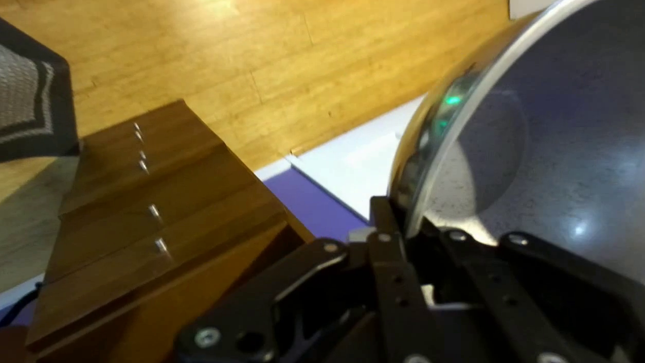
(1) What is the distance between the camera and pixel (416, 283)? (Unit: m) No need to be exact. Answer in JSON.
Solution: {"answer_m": 0.10}
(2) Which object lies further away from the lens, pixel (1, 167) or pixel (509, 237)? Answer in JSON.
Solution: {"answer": "pixel (1, 167)"}
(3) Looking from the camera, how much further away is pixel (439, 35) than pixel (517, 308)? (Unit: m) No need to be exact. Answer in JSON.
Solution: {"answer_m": 1.55}
